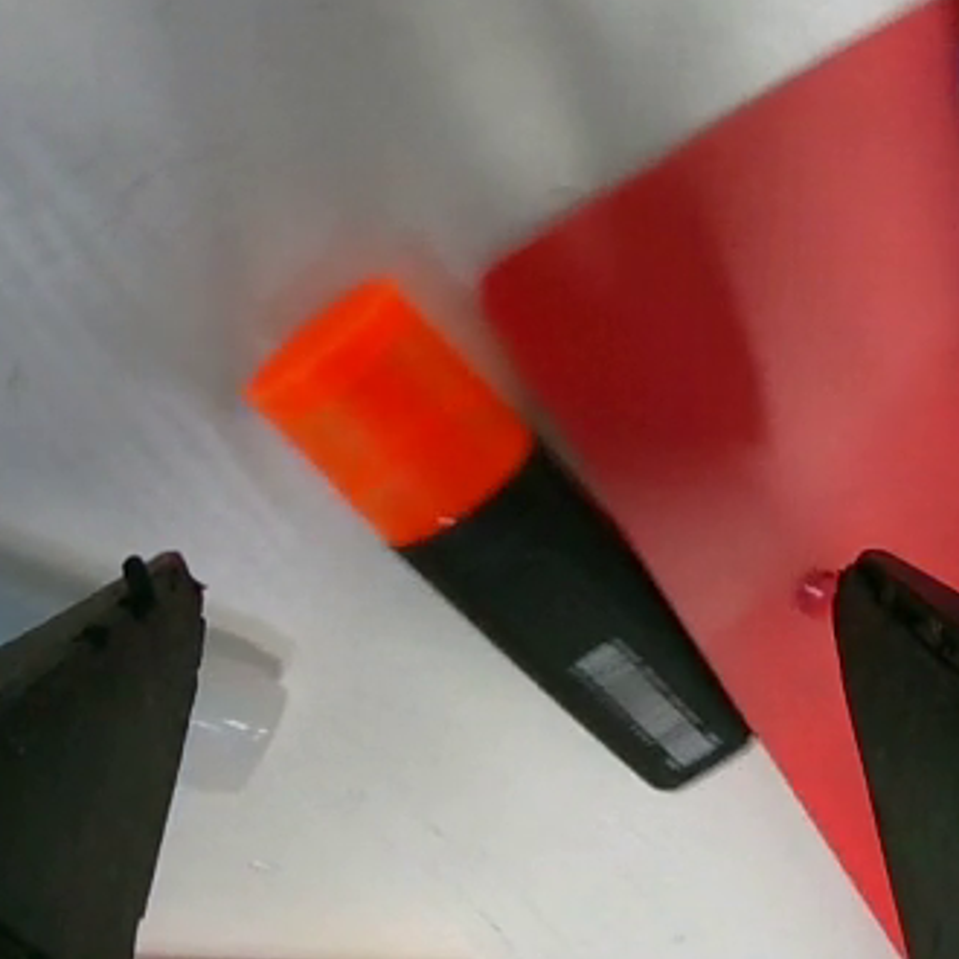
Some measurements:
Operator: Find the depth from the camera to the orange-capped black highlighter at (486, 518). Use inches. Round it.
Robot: The depth is 6 in.
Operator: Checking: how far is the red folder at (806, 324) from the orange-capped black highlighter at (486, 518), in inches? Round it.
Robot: I'd say 2 in.
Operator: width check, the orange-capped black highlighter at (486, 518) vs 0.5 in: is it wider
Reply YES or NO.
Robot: YES
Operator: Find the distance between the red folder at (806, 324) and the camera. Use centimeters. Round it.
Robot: Around 17 cm.
